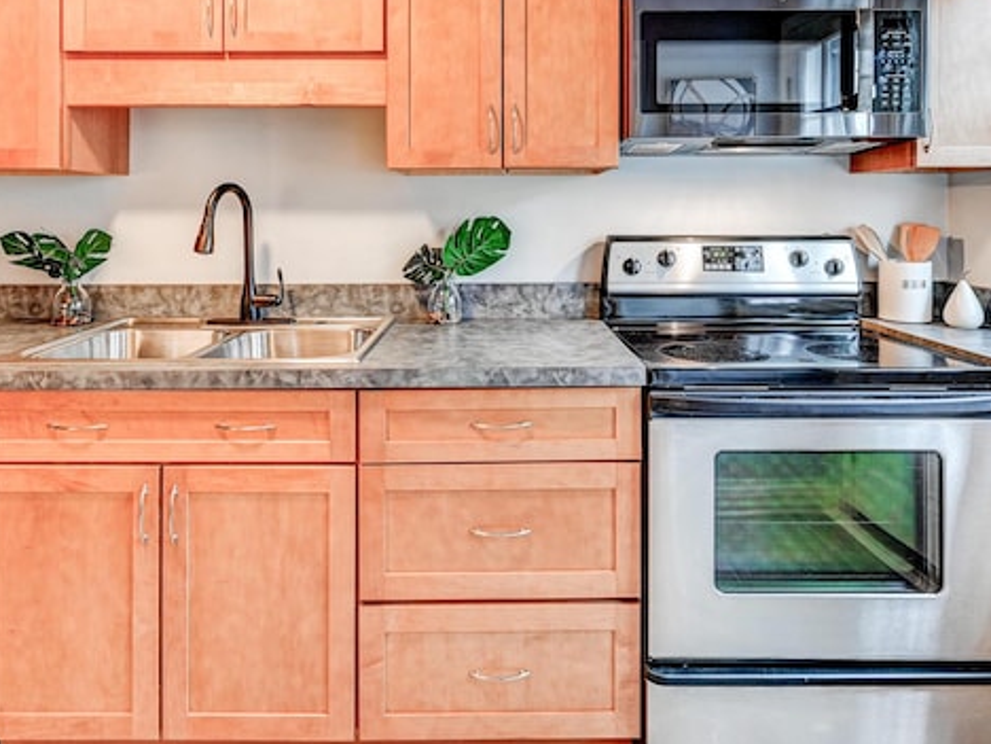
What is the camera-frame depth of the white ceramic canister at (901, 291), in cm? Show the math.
Edge pixels: (903, 260), (903, 323)
Real span across the line of sight ≈ 16.4 cm
Span in the image = 323 - 260 = 63 px
Focal length ≈ 890 px
Depth = focal length · real span / span in the image = 890 · 16.4 / 63 = 231.7 cm
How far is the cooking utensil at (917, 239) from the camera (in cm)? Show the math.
Edge pixels: (894, 241), (940, 241)
Real span across the line of sight ≈ 12.2 cm
Span in the image = 940 - 894 = 46 px
Depth = focal length · real span / span in the image = 890 · 12.2 / 46 = 236.0 cm
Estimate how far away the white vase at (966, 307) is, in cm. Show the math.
Edge pixels: (963, 278), (963, 329)
Real span across the line of sight ≈ 12.6 cm
Span in the image = 329 - 278 = 51 px
Depth = focal length · real span / span in the image = 890 · 12.6 / 51 = 219.9 cm
